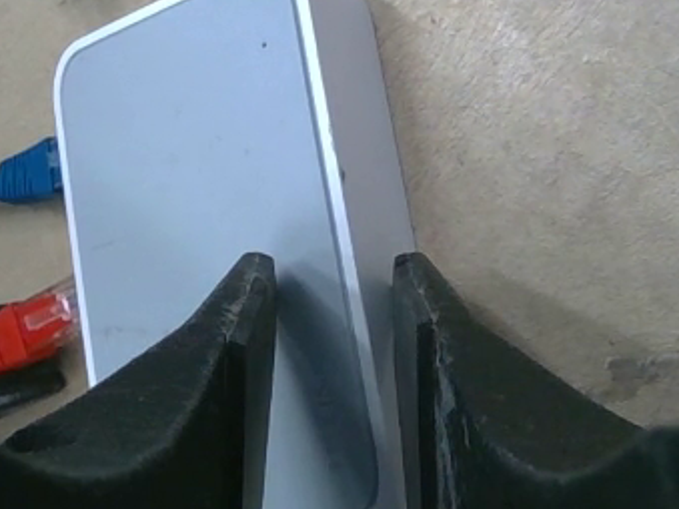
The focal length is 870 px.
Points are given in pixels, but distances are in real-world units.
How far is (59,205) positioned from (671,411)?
0.500ft

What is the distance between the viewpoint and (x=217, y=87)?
0.161 m

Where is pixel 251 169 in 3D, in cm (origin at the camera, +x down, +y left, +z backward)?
(-1.6, 1.6, -15.7)

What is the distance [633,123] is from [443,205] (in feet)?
0.122

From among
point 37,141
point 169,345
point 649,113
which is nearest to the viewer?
point 169,345

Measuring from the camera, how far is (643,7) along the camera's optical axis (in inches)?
5.45

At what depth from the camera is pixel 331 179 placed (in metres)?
0.147

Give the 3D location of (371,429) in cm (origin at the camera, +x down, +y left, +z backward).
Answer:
(2.8, -0.5, -14.5)

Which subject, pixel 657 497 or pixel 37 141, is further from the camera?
pixel 37 141

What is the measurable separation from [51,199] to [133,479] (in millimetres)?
163

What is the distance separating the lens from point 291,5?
0.150m

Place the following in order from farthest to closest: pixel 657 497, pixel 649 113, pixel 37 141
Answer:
pixel 37 141 → pixel 649 113 → pixel 657 497

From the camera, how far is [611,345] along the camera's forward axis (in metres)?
0.144

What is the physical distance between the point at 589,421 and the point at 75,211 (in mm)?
128

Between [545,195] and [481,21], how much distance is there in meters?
0.034

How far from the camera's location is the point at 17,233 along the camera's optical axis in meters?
0.230

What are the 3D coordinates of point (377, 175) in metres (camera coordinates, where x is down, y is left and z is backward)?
(-0.014, -0.007, -0.156)

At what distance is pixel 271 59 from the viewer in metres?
0.153

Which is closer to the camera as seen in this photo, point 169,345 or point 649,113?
point 169,345

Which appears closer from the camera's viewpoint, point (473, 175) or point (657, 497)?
point (657, 497)

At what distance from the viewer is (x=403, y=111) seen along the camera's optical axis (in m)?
0.164

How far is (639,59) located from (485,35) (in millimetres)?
28

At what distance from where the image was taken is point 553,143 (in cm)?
14.8
